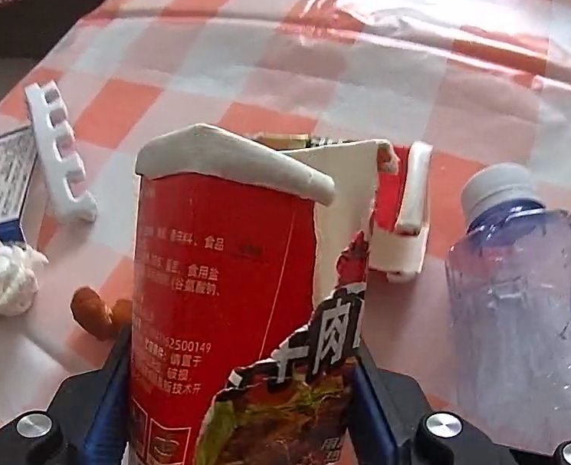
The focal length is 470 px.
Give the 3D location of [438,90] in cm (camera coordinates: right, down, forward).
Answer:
(8.4, -7.5, 23.8)

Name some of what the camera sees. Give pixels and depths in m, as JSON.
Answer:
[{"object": "torn red noodle cup", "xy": [242, 333], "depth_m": 0.085}]

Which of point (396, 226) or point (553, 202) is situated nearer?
point (396, 226)

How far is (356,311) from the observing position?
97mm

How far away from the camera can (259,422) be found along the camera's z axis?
9.0cm

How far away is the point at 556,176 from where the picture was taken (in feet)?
0.648

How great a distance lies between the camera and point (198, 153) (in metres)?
0.081

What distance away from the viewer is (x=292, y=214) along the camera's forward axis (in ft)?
0.289

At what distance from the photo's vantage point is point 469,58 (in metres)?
0.241

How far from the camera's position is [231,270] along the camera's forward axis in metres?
0.084

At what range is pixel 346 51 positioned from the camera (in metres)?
0.265

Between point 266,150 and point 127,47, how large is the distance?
0.990 ft

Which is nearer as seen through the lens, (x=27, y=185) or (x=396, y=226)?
(x=396, y=226)

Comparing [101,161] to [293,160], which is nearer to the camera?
[293,160]

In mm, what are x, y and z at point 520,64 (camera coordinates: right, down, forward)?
(135, -93, 232)

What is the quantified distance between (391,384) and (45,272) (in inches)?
8.36

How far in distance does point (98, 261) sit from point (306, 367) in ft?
0.577
